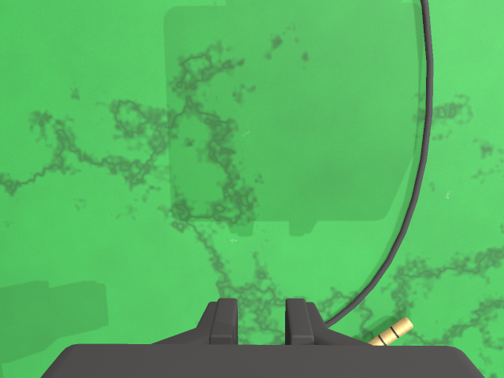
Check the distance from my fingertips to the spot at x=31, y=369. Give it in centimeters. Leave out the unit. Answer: 15.3
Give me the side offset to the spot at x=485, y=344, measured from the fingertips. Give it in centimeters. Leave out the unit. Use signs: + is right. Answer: 11.8
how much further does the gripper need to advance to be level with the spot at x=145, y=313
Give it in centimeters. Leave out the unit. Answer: 6.6
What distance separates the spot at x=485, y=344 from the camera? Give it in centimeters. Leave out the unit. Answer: 22.0
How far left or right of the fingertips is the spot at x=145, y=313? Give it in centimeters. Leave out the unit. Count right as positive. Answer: -6.1
